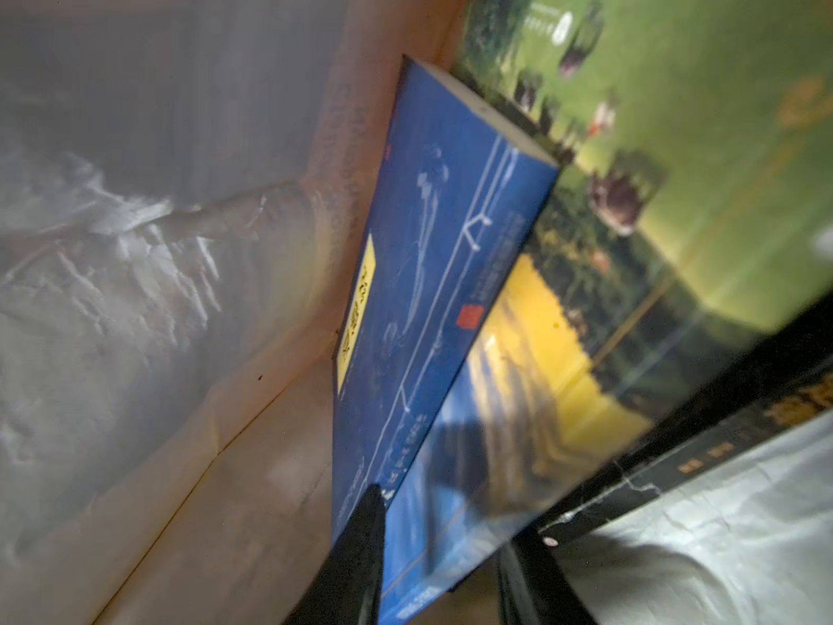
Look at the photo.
Operator: Viewed from the camera, which direction does the blue-and-yellow book @ (506, 433) move if it trades places with the black book @ (804, 389): left or right?
Robot: right
Operator: A cursor meant for the black book @ (804, 389) was placed on the blue-and-yellow book @ (506, 433) by mistake. Which direction, as seen in this photo, corrects it: left or right?
Robot: right
